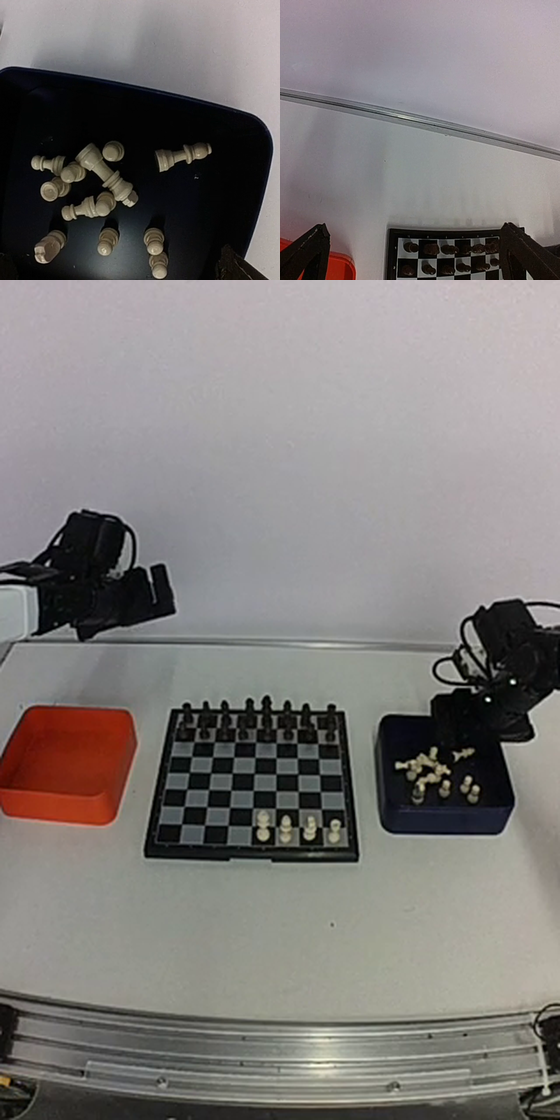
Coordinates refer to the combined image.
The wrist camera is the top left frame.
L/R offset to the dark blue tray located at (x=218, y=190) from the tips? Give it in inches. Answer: Probably 3.2 in to the right.
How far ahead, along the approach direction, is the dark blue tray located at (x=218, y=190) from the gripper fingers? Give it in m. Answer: Still 0.080 m.
